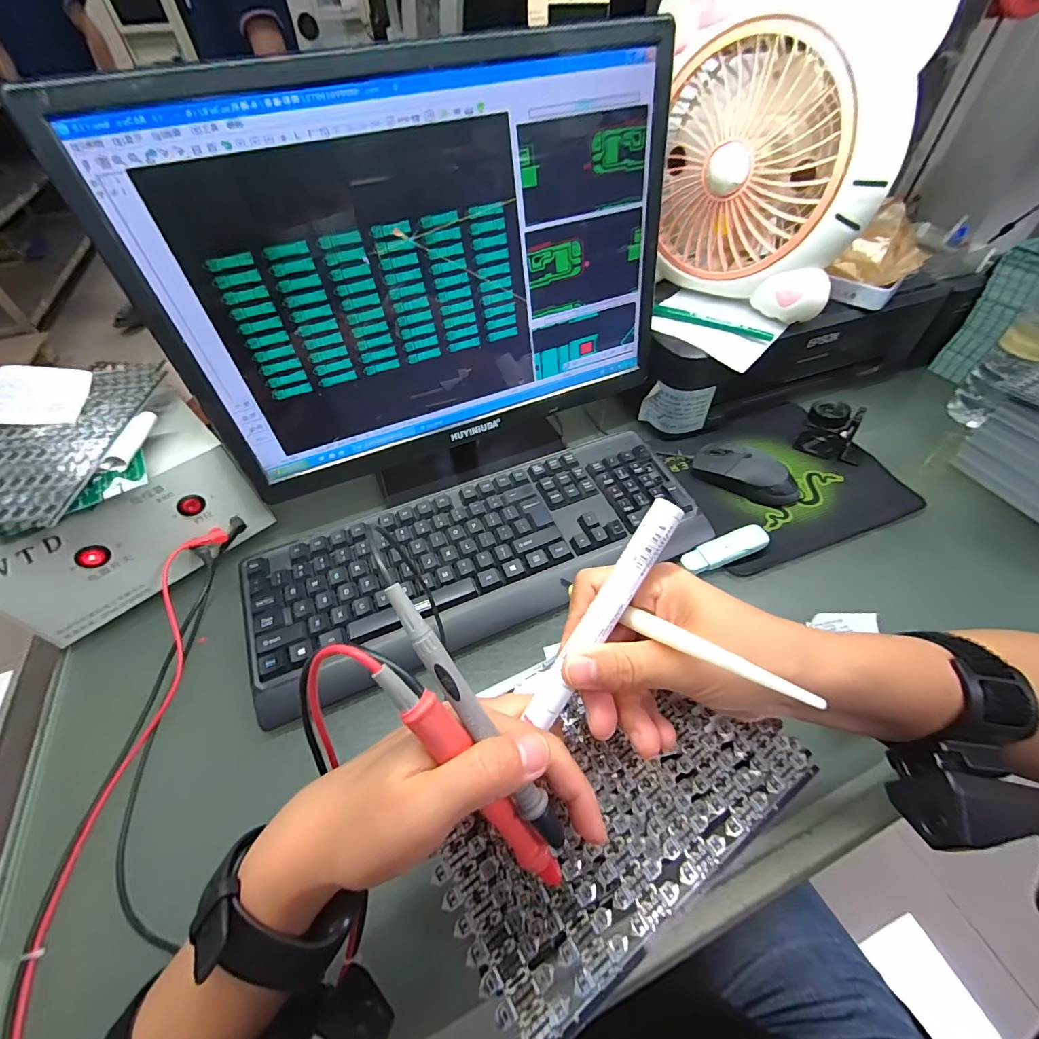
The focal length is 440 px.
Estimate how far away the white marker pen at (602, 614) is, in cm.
20.8
